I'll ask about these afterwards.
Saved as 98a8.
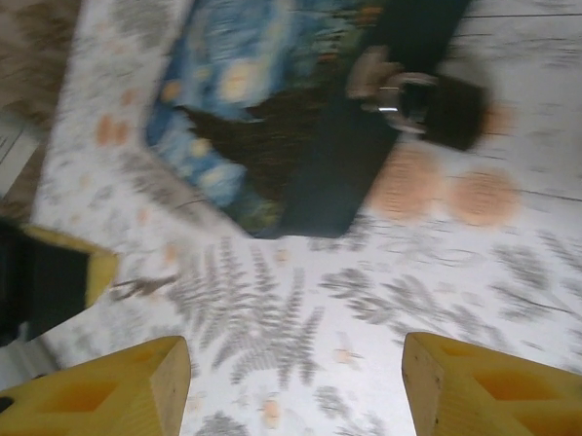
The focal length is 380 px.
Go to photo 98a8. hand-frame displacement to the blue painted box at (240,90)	left: 25mm, up: 45mm, forward: 123mm
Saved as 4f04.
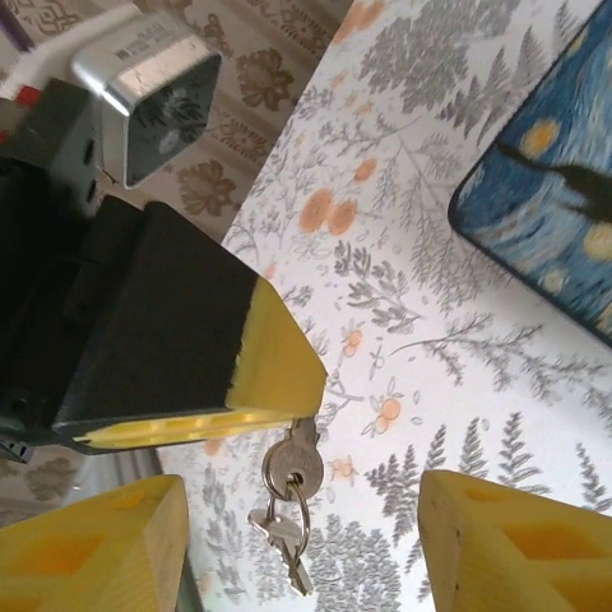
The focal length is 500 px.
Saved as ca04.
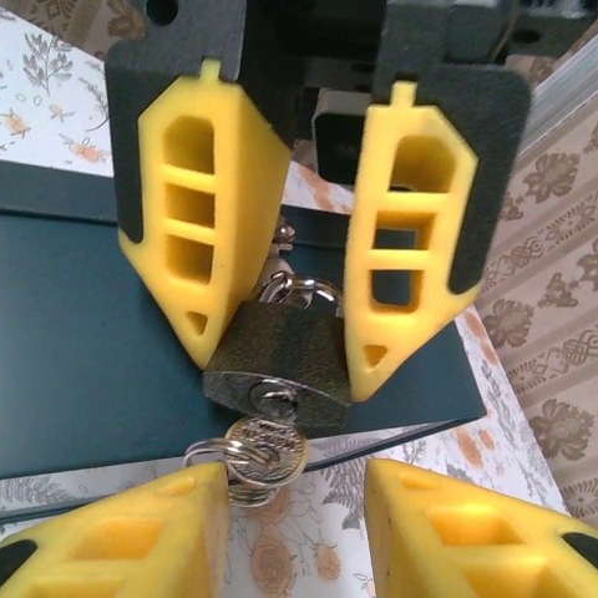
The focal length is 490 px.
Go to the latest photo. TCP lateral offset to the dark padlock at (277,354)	left: 4mm
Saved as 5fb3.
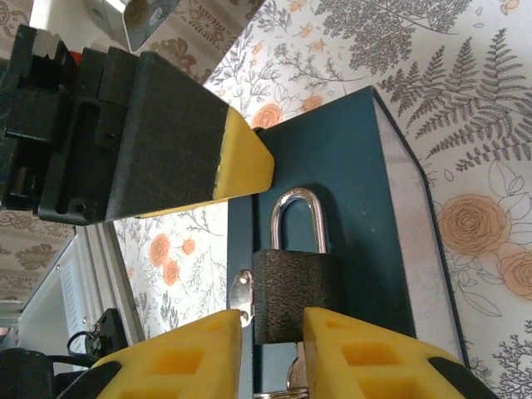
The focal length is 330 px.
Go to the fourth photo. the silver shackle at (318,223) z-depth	119mm
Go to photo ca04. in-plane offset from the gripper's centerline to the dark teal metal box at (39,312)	left: 56mm, up: 25mm
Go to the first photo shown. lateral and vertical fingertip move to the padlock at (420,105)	right: 62mm, up: 39mm
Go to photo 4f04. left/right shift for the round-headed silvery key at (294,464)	left: 2mm
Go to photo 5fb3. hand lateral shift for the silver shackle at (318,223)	right: 17mm
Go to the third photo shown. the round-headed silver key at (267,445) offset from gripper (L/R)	left: 6mm
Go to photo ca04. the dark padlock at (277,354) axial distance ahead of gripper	16mm
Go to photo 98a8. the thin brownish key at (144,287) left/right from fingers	left: 134mm
